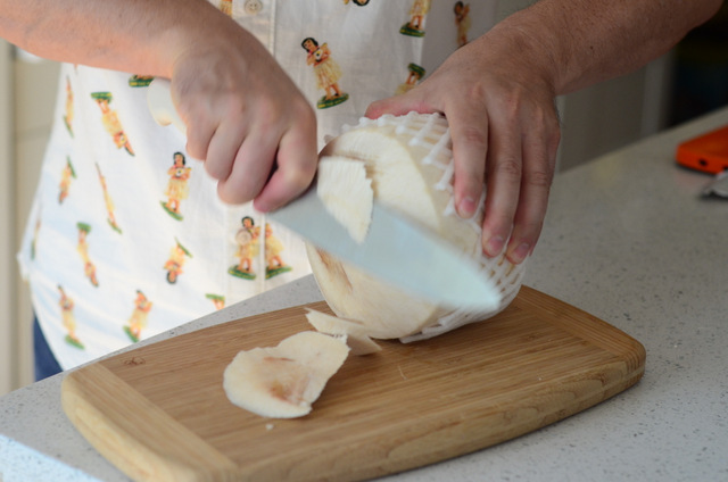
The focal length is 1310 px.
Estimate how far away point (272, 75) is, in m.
0.825
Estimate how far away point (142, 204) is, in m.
1.070
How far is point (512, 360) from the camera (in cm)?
84.2
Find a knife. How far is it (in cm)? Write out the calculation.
Position in the image: (379, 246)
Opposite edges: (147, 99), (495, 307)
Span in the image = √((495 - 147)² + (307 - 99)²) = 405 px
Real span ≈ 25.0 cm
Depth = focal length · real span / span in the image = 1310 · 25.0 / 405 = 80.9 cm
